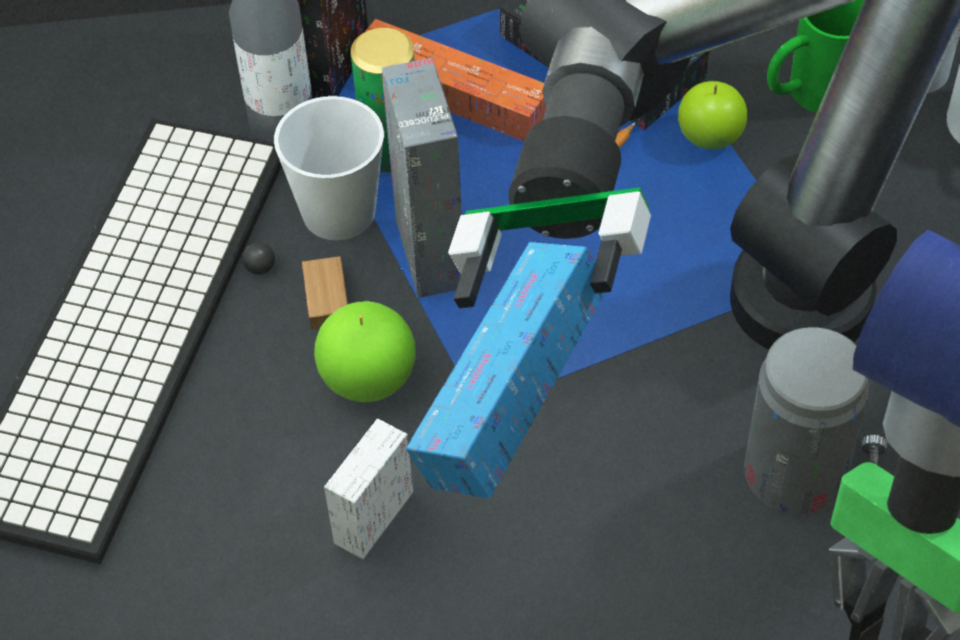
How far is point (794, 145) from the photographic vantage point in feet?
5.45

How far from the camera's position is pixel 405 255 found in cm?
159.7

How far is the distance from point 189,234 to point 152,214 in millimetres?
41

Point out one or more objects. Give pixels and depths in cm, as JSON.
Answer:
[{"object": "keyboard", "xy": [126, 335], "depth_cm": 153.7}, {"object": "box", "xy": [506, 371], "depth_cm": 115.9}]

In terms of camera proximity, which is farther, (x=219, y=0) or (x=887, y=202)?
(x=219, y=0)

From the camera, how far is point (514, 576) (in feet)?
4.63

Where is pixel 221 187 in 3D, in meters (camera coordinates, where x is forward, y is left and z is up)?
(1.630, 0.227, 0.116)

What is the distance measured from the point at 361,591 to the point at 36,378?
12.99 inches

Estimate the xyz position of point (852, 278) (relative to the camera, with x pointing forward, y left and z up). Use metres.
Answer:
(1.462, -0.293, 0.033)

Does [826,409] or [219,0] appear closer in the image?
[826,409]

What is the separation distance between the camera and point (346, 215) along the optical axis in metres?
1.58

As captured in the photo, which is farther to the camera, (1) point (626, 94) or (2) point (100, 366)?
(2) point (100, 366)

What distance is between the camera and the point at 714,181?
1638 mm

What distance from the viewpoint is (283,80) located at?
63.47 inches

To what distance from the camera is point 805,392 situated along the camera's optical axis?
1326 mm

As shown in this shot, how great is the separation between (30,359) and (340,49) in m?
0.40

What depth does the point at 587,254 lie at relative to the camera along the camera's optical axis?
121.2 centimetres

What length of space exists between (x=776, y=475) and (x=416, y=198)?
1.157ft
